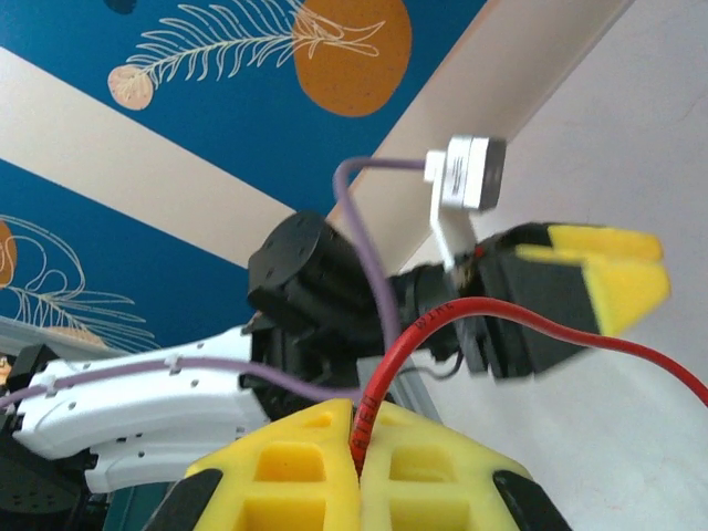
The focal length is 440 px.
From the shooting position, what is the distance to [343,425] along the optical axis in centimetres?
7.8

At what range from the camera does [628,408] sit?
14.17 inches

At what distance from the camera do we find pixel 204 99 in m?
0.536

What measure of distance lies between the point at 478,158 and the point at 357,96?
1.271 feet

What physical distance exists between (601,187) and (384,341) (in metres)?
0.344

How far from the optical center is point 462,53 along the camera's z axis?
1.922ft

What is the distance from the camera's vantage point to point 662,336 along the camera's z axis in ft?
1.190

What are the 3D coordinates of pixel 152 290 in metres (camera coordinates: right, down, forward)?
(-0.305, 0.038, 0.661)

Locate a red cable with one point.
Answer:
(465, 310)

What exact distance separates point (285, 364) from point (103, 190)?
0.416 metres

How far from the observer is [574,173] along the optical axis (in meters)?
0.500

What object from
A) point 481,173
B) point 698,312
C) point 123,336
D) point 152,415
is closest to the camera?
point 481,173

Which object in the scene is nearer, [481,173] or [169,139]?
[481,173]

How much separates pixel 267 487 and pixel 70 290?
69.3 centimetres

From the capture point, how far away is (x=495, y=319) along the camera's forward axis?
22.0cm

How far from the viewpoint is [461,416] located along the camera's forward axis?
48.3 cm

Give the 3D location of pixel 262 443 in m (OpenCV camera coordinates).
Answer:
(-0.015, 0.029, 0.072)

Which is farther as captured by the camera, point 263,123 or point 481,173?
point 263,123
